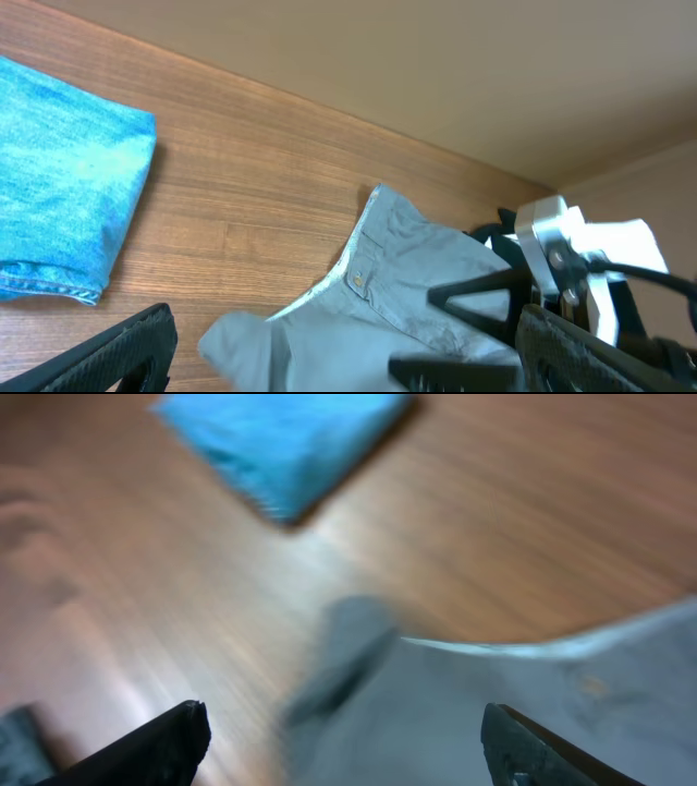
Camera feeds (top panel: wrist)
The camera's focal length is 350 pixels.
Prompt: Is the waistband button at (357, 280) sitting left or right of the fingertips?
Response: right

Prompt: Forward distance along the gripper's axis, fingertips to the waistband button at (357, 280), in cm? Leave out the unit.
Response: 34.4

